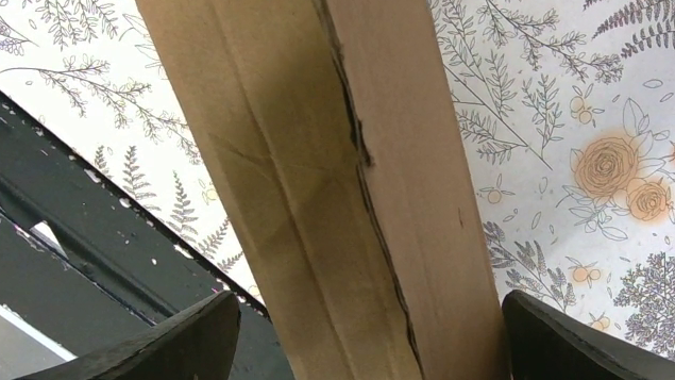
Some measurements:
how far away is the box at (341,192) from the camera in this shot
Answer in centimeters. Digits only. 9.5
